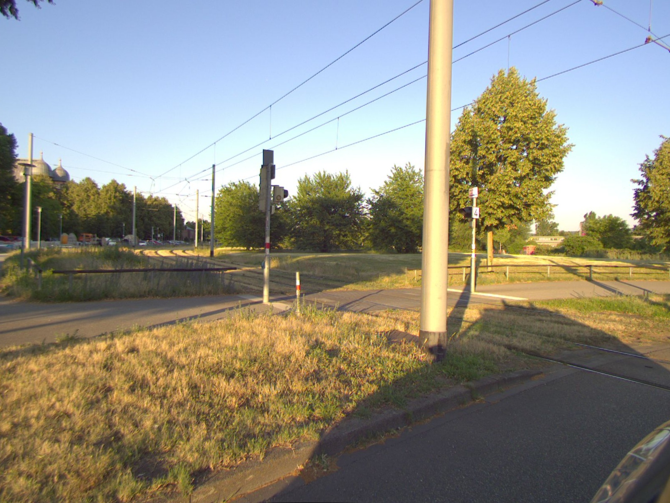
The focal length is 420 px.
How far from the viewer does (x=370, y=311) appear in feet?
32.4

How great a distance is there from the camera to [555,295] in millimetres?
13811

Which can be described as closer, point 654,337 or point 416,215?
point 654,337

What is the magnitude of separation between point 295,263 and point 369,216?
22.0 m

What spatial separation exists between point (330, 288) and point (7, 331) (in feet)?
31.7

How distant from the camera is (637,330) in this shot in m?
8.20

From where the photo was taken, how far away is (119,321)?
7399 millimetres

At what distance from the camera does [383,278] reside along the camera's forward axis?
19157 millimetres

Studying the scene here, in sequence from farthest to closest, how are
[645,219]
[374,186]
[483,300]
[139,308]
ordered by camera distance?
[374,186]
[645,219]
[483,300]
[139,308]

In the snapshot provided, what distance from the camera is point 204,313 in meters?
8.50

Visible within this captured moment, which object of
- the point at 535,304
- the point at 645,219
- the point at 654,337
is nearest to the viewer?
the point at 654,337

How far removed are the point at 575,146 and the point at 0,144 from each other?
90118 mm

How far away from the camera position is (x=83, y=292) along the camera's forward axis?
9.59 m

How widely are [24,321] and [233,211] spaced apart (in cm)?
4408

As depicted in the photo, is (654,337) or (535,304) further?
(535,304)

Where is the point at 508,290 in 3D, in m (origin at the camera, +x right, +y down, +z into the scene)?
(6.11, 1.32, 15.17)

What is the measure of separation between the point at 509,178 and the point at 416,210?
26.1 m

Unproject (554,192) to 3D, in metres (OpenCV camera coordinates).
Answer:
(10.17, -2.66, 20.03)

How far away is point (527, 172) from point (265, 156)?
48.4 ft

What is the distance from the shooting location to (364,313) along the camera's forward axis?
8.83 m

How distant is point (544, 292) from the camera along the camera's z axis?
1450 centimetres

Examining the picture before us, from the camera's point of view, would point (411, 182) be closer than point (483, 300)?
No

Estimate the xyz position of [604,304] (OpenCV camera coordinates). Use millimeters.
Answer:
(7164, 1346, 11621)
